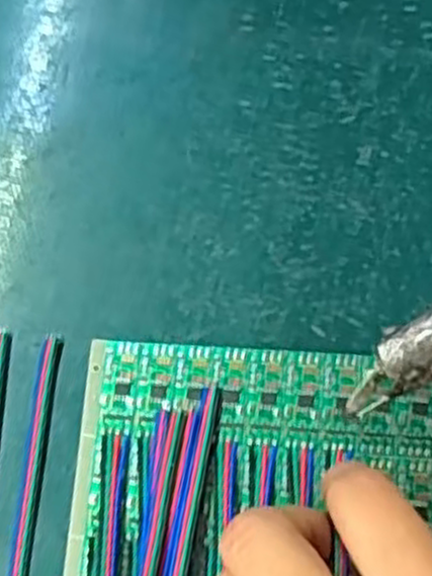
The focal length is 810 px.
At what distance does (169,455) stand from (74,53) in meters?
0.158

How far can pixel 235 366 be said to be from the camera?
0.867ft

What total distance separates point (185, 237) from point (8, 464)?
0.322 feet

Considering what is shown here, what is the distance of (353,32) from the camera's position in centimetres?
31.2

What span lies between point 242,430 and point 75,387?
5.8 cm

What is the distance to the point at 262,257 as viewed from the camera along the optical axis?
28.2 centimetres

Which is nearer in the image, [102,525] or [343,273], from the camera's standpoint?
[102,525]

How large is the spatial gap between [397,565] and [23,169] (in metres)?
0.191

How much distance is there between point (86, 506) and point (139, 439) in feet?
0.088

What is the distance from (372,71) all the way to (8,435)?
0.186 metres

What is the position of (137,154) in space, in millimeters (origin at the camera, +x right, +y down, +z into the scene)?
(-29, -48, 296)

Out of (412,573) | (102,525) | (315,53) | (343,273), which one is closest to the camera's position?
(412,573)

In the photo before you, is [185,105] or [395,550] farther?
[185,105]

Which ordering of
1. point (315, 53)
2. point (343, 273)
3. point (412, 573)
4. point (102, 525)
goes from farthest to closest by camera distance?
point (315, 53), point (343, 273), point (102, 525), point (412, 573)

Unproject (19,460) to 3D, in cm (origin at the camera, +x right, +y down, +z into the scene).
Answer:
(-6.5, 5.7, 26.0)

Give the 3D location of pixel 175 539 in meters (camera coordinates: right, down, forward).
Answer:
(-0.013, 0.079, 0.247)

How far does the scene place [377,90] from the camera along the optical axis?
30.3cm

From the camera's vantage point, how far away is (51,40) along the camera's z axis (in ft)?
1.030

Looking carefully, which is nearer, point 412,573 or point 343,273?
point 412,573

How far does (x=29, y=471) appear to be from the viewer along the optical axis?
25.8 centimetres

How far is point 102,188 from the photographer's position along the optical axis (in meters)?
0.291

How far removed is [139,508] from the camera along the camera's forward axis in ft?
0.822

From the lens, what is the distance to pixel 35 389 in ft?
0.880
